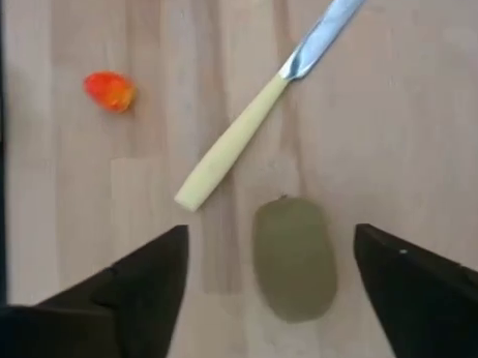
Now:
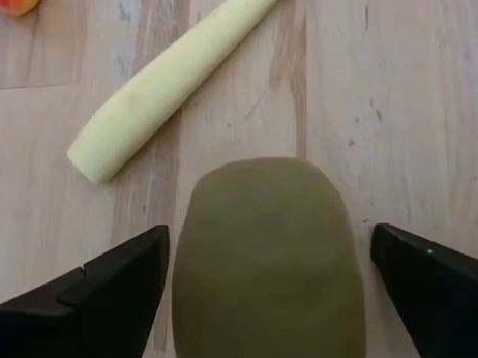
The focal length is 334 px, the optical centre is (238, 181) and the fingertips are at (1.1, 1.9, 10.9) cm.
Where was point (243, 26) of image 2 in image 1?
[263, 114]
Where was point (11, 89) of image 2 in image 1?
[126, 158]
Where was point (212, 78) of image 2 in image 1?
[249, 143]
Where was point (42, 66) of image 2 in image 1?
[142, 141]
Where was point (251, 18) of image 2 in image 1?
[267, 108]
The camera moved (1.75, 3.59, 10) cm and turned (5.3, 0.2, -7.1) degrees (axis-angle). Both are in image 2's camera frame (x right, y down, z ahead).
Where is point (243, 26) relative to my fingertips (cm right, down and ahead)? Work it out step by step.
Same point in image 1: (263, 114)
Lens distortion: small
Without the rotation = (263, 114) rotated by (-5.3, -0.2, 7.1) degrees = (268, 149)
Disparity in y = 149 − 26 = 123 px
Pixels from centre = 149 − 181 = -32 px
Depth = (focal length × move down − pixels from centre × move ahead) ÷ disparity = (334 × 3.59 − (-32) × 10) ÷ 123 = (1199.06 − (-320)) ÷ 123 = 1519.06 ÷ 123 = 12.4 cm
Right of the camera = (x − centre x) × depth ÷ focal length = (243 − 238) × 12.4 ÷ 334 = 0.2 cm
Down from the camera = (y − centre y) × depth ÷ focal length = (26 − 181) × 12.4 ÷ 334 = -5.8 cm
Offset = (right, down, depth) − fingertips = (0.2, -5.8, 12.4) − (1.1, 1.9, 10.9) = (-0.9, -7.7, 1.5) cm
Between the fingers? no
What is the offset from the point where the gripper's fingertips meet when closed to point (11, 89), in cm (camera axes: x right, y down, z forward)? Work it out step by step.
Same point in image 1: (126, 158)
Lens distortion: small
Without the rotation = (126, 158) rotated by (-5.3, -0.2, 7.1) degrees = (127, 175)
Disparity in x = 127 − 11 = 116 px
Pixels from centre = 127 − 238 = -111 px
Depth = (focal length × move right − pixels from centre × move ahead) ÷ disparity = (334 × 1.75 − (-111) × 10) ÷ 116 = (584.5 − (-1110)) ÷ 116 = 1694.5 ÷ 116 = 14.6 cm
Right of the camera = (x − centre x) × depth ÷ focal length = (11 − 238) × 14.6 ÷ 334 = -9.9 cm
Down from the camera = (y − centre y) × depth ÷ focal length = (89 − 181) × 14.6 ÷ 334 = -4.0 cm
Offset = (right, down, depth) − fingertips = (-9.9, -4.0, 14.6) − (1.1, 1.9, 10.9) = (-11.0, -5.9, 3.7) cm
Between the fingers? no
